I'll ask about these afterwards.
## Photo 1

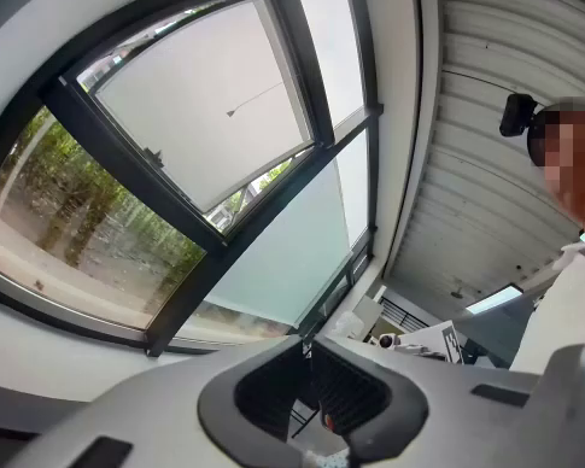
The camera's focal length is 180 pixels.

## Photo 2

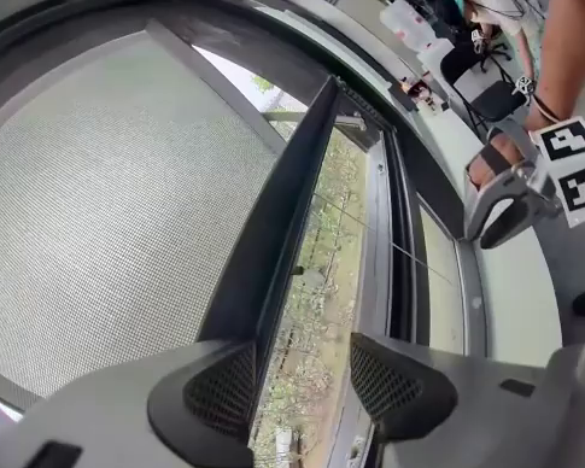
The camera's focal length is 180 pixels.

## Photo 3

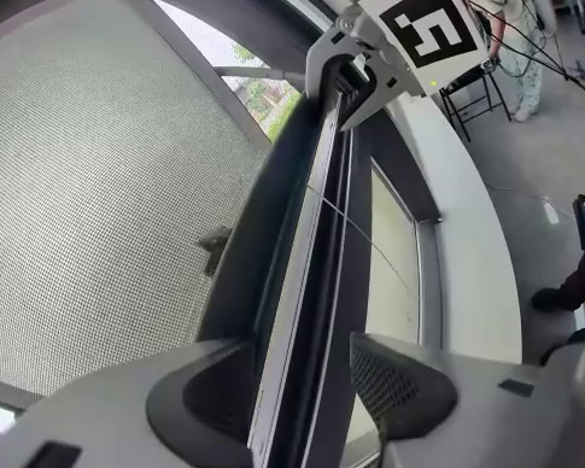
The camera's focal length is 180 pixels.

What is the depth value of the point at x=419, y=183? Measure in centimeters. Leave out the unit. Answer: 59
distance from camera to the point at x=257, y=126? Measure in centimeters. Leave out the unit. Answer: 53
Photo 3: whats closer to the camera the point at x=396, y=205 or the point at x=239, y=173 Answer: point at x=239, y=173
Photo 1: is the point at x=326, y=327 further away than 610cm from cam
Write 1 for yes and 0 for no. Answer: 0
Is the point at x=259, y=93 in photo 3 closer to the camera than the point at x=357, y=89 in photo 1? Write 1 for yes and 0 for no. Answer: 1
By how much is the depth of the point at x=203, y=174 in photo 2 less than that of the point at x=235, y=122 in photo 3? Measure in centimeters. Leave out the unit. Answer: 12
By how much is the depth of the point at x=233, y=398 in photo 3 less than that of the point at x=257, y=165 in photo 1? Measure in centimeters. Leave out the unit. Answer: 95
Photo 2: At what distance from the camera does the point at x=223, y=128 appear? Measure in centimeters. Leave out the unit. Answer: 45
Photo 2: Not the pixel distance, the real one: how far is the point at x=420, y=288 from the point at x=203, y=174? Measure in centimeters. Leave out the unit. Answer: 46
